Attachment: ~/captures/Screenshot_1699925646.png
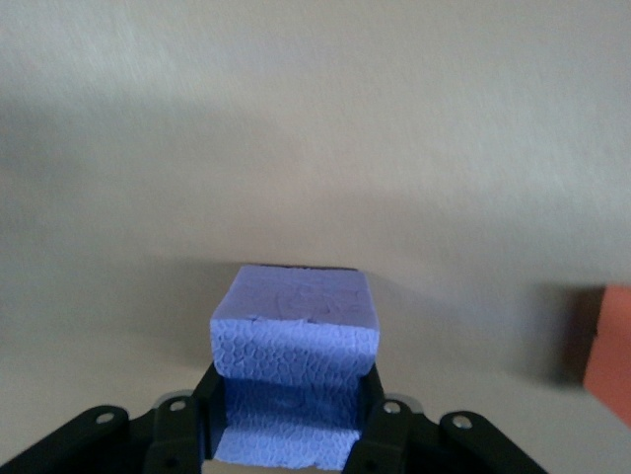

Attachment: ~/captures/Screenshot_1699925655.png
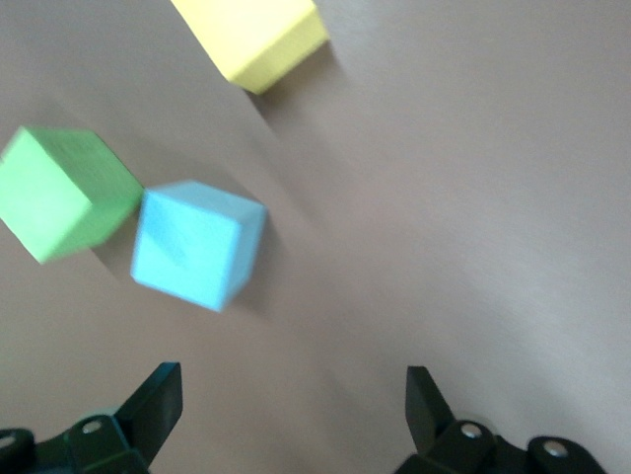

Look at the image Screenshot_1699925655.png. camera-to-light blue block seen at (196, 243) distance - 0.226 m
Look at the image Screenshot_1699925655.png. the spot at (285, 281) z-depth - 0.292 m
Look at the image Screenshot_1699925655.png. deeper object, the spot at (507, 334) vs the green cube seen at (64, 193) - the spot at (507, 334)
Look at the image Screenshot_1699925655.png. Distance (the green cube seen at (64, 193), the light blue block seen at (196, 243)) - 0.089 m
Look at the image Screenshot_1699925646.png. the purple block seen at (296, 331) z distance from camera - 0.127 m
